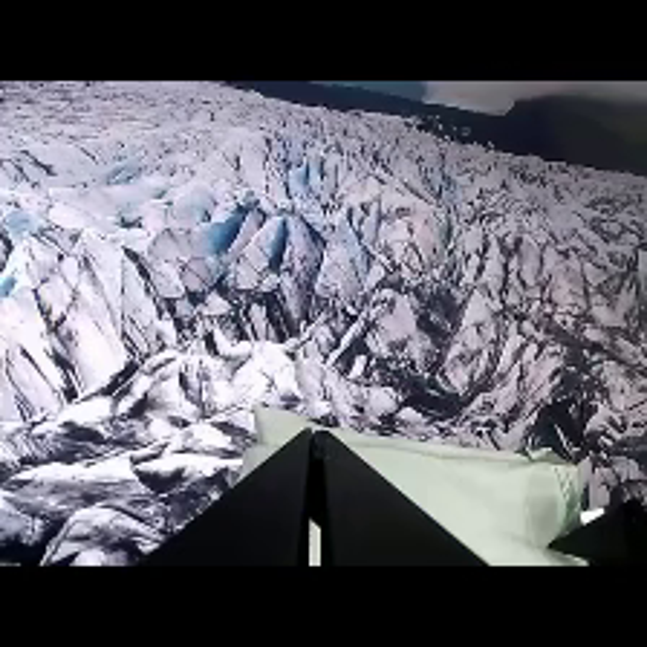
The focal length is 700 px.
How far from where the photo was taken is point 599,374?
74.1 cm

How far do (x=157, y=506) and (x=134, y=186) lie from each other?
0.830ft

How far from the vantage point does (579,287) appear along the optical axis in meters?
0.76

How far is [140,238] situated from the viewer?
549mm

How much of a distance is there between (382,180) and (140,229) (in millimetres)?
251

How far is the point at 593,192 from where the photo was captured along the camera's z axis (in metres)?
0.81

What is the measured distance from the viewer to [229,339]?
563 millimetres

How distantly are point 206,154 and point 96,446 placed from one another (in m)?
0.26

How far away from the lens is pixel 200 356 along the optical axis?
1.797 feet

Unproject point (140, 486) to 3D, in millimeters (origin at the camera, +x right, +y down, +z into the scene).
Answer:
(-118, 109, 502)

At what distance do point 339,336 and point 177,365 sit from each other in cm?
15.0

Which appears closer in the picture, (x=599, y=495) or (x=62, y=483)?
(x=62, y=483)

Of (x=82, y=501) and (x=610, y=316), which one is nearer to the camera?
(x=82, y=501)

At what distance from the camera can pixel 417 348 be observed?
25.39 inches

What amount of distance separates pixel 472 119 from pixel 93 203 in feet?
1.41

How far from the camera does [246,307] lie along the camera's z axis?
1.892 ft

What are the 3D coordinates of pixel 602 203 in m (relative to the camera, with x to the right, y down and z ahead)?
(0.352, -0.156, 0.815)

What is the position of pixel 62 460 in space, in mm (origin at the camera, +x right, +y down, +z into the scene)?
(-168, 87, 483)

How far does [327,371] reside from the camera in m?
0.60

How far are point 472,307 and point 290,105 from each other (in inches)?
10.35
